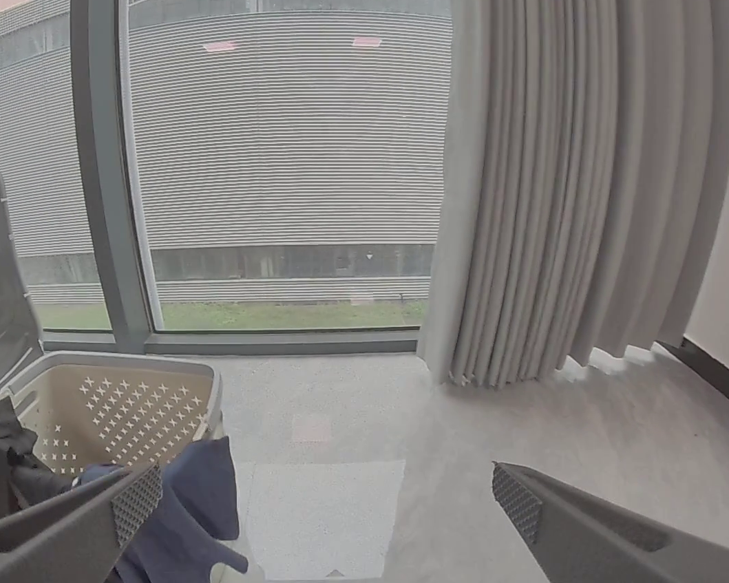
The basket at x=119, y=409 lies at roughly 55.9 cm from the camera.
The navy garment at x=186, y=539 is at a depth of 32.8 cm.
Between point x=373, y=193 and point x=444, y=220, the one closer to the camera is point x=444, y=220.
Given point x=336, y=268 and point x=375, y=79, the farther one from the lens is point x=336, y=268.
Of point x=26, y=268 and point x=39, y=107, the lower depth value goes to point x=39, y=107.
